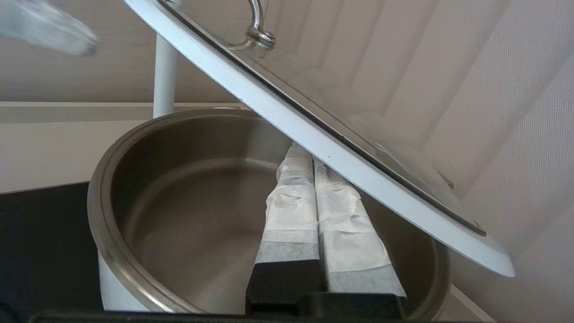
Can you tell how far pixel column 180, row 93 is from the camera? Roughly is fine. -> roughly 24 inches
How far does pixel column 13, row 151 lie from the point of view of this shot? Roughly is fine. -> roughly 15 inches
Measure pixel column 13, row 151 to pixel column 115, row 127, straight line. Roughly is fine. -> roughly 6 inches
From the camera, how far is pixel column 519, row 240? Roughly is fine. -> roughly 12 inches
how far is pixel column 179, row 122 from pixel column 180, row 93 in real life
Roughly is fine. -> roughly 12 inches
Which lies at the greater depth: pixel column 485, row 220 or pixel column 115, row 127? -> pixel column 115, row 127
